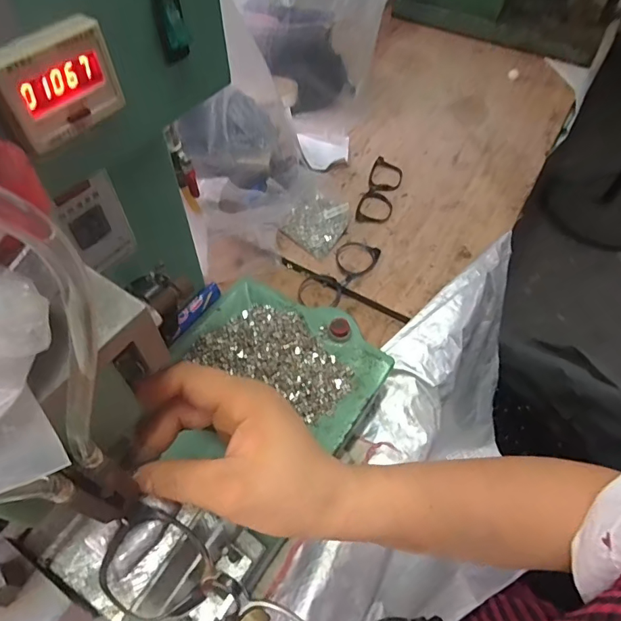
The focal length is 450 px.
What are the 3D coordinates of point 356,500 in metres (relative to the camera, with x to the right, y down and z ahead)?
(0.026, 0.109, 0.256)

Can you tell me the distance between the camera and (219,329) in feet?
1.571

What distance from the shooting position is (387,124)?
3.180 ft

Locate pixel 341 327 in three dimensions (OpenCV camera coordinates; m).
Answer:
(0.032, 0.017, 0.462)

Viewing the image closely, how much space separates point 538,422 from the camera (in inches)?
56.01

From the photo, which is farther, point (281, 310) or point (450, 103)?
point (450, 103)

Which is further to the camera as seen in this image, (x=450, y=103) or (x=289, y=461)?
(x=450, y=103)

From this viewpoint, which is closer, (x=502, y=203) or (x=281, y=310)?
(x=281, y=310)

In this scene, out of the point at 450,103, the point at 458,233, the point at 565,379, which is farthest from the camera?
the point at 565,379

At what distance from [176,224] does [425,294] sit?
1.196 feet

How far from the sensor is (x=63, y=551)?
9.89 inches

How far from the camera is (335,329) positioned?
0.462m

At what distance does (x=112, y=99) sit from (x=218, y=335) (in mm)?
299

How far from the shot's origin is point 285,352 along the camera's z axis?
0.451m

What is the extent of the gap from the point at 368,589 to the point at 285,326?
0.266 m

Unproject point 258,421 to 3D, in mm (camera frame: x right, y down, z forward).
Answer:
(-28, 61, 246)

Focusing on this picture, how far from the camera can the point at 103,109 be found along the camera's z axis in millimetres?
195

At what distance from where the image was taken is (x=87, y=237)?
1.005 feet

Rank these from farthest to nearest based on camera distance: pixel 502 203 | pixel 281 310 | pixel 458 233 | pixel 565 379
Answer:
pixel 565 379 > pixel 502 203 > pixel 458 233 > pixel 281 310

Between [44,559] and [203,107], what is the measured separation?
44.8cm

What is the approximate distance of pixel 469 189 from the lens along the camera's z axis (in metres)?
0.869

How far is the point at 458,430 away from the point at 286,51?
74.2 cm

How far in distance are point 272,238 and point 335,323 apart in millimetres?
191
